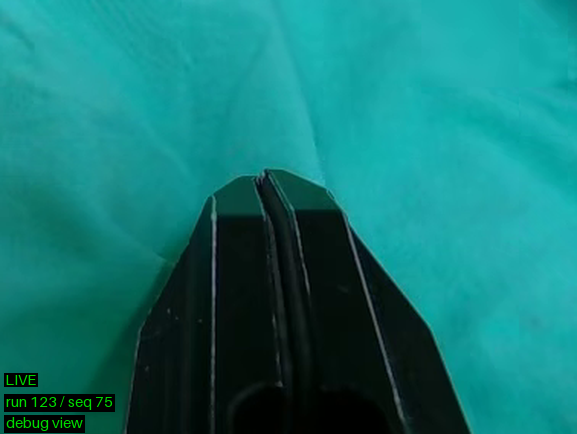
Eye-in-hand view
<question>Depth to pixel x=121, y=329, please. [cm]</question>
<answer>8.3 cm.</answer>
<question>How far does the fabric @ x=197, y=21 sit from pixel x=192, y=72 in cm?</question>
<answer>1.3 cm.</answer>
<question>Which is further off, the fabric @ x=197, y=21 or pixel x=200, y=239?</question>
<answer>The fabric @ x=197, y=21.</answer>
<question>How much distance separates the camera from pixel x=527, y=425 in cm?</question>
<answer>9.0 cm.</answer>
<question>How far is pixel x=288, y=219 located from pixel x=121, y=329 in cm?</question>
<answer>2.9 cm.</answer>
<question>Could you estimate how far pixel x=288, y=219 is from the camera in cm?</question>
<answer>7.5 cm.</answer>
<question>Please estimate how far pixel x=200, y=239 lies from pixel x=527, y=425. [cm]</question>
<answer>5.4 cm.</answer>
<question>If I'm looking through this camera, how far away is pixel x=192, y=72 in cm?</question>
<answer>11.1 cm.</answer>
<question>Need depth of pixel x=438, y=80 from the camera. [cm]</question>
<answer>13.0 cm.</answer>
